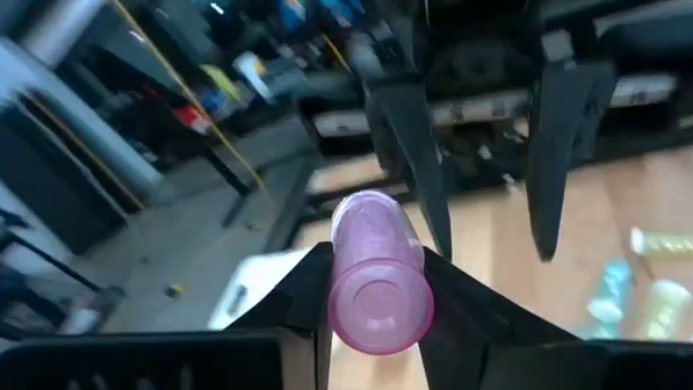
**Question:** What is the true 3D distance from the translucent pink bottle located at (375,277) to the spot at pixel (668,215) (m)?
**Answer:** approximately 0.48 metres

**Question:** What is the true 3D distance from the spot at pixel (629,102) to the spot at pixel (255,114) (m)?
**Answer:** approximately 2.19 metres

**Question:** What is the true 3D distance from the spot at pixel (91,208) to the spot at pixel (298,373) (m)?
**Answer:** approximately 5.22 metres

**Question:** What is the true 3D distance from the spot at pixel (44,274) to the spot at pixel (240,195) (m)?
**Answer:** approximately 1.94 metres

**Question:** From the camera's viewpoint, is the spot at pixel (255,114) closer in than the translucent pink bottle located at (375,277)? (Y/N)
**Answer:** N

